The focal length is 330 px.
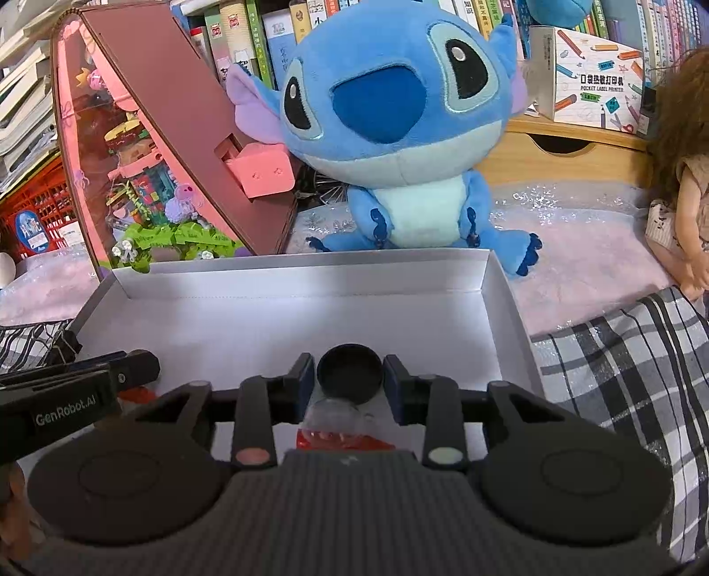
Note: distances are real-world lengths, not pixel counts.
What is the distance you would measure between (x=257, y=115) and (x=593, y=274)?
0.28 meters

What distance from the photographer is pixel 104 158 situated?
0.19m

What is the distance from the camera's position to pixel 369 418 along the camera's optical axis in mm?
151

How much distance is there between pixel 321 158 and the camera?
18.6cm

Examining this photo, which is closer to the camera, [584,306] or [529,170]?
[584,306]

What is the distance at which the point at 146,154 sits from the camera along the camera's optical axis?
0.629ft

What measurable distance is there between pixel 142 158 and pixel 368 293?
0.19m

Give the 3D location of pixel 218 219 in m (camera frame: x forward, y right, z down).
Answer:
(0.207, -0.089, -0.042)

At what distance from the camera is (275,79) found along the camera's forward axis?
275mm

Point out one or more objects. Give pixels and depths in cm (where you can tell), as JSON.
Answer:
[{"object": "doll", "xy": [683, 186]}, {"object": "blue plush", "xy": [390, 124], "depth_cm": 15.2}, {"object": "round black cap", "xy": [349, 372], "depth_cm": 16.6}]

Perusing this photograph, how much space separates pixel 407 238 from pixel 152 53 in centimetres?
22.3

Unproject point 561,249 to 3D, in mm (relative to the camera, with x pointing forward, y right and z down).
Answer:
(228, 171, -27)

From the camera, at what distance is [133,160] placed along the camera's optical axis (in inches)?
7.60

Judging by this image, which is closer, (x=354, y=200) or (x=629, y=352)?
(x=629, y=352)

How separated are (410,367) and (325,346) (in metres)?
0.05

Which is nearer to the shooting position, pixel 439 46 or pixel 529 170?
pixel 439 46

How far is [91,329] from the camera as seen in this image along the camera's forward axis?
0.20 meters

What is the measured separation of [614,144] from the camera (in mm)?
231
